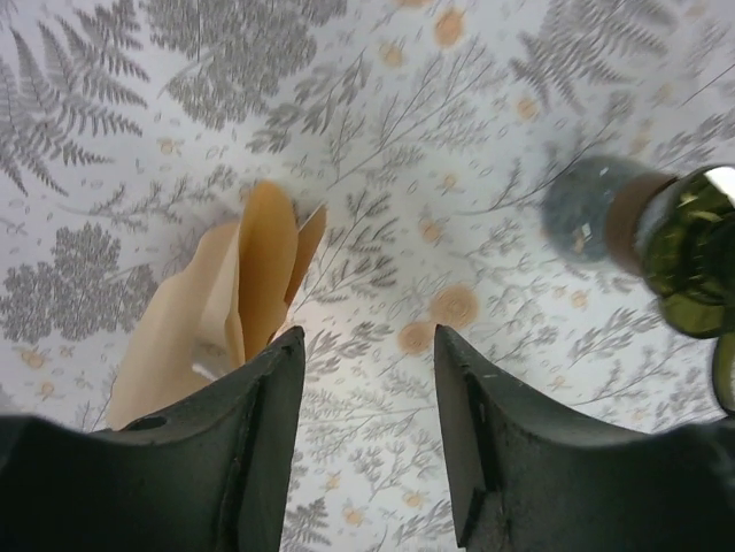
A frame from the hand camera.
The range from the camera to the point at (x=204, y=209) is 33.7 cm.
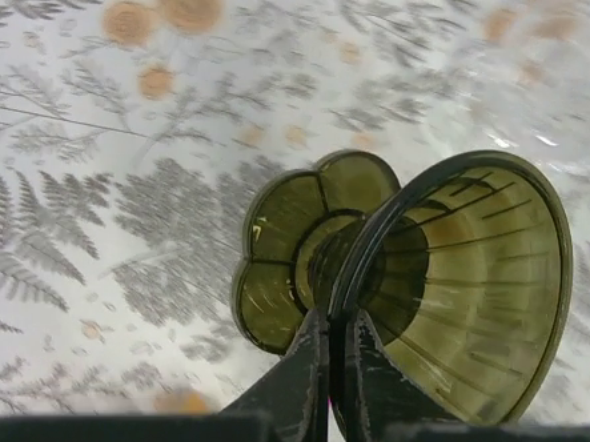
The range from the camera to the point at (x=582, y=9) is 38.7 cm.
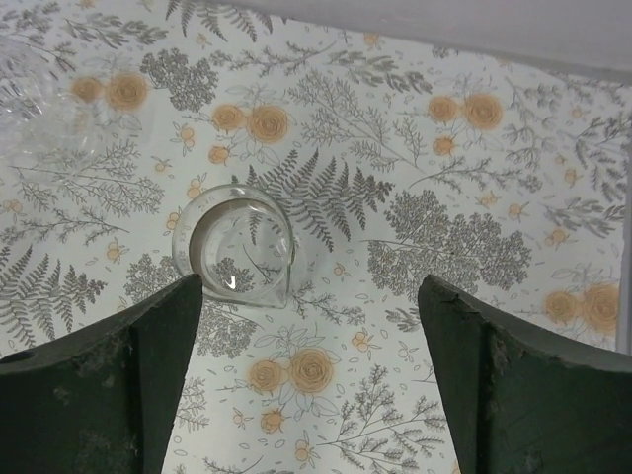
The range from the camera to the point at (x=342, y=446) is 33.8 cm.
